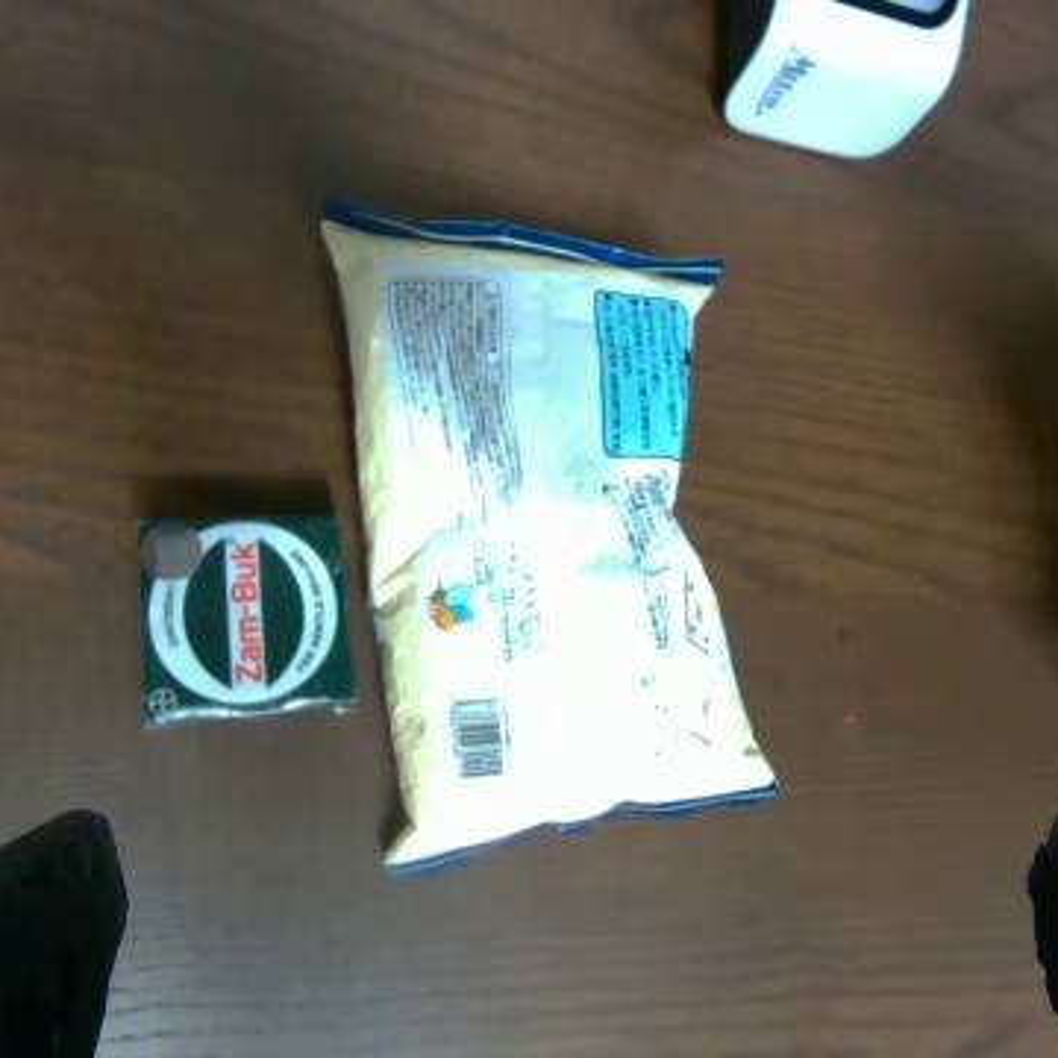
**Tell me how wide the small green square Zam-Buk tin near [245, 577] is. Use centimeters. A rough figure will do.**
6 centimeters.

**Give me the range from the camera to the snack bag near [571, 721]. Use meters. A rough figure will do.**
0.31 meters.

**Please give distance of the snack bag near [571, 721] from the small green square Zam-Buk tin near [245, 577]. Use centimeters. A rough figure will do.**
11 centimeters.

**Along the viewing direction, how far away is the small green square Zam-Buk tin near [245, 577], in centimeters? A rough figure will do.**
29 centimeters.

